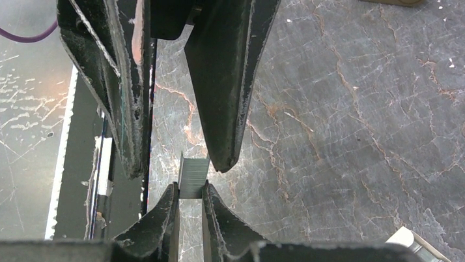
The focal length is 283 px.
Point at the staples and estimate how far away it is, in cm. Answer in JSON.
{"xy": [193, 177], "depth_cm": 13.0}
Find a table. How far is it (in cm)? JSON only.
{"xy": [344, 131], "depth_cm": 25.4}
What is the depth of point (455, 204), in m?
0.212
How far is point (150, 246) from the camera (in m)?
0.071
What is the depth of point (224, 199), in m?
0.273
